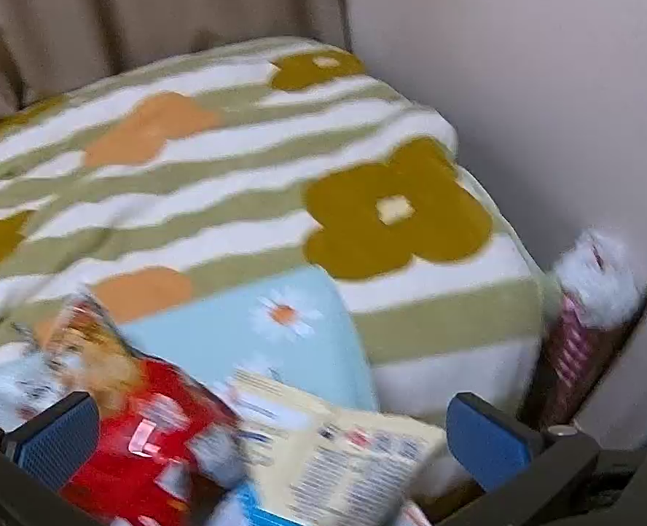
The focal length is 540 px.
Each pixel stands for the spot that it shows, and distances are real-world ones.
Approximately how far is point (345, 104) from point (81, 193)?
492mm

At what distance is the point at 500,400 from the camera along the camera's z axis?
64.4 cm

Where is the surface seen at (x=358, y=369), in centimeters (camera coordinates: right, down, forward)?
(2.3, 6.9, 34.7)

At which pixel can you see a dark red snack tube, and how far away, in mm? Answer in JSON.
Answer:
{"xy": [581, 324], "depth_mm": 769}

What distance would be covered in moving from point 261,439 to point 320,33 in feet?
4.423

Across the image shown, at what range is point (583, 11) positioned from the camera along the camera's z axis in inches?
25.58

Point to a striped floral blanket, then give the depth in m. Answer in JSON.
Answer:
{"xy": [151, 171], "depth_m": 0.882}

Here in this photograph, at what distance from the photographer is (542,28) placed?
0.745 m

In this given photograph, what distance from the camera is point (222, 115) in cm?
98.7

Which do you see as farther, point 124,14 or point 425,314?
point 124,14

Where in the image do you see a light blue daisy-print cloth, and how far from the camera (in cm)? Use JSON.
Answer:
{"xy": [246, 331], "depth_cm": 39.7}

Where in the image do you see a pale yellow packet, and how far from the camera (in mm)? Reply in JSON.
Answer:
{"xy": [348, 462], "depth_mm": 240}

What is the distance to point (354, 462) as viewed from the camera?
0.789 feet

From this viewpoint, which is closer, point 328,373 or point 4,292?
point 328,373

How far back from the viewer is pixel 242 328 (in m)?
0.401

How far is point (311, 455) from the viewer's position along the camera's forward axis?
0.247 metres

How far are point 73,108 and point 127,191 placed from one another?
36.0 cm

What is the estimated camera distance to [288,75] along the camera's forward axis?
3.555 ft

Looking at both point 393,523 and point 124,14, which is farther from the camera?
point 124,14

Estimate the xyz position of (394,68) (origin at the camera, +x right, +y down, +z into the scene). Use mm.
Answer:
(178, -468, 1252)

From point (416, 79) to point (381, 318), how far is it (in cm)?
73.7
